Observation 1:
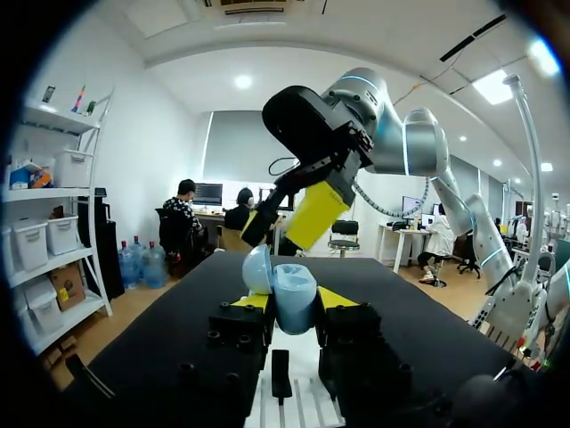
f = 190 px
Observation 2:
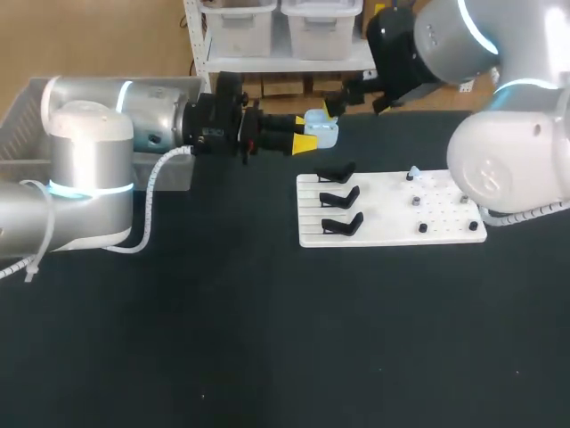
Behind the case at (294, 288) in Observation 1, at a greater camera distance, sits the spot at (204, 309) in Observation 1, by 21 cm.
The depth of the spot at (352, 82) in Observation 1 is 21 cm.
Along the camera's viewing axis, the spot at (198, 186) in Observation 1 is 258 cm out.
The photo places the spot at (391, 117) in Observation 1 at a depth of 26 cm.
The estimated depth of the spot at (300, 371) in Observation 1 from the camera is 18 cm.
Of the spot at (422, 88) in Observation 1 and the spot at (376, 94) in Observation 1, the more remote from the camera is the spot at (422, 88) in Observation 1.
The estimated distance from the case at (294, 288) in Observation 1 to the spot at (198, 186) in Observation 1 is 292 cm.
